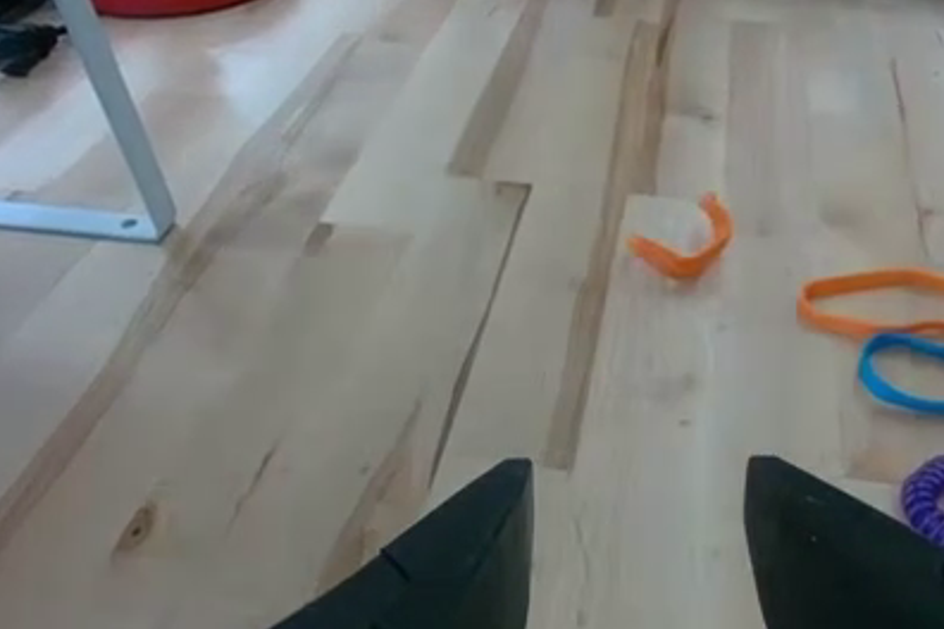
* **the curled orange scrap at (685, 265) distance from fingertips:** 220 millimeters
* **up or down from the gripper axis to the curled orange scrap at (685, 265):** down
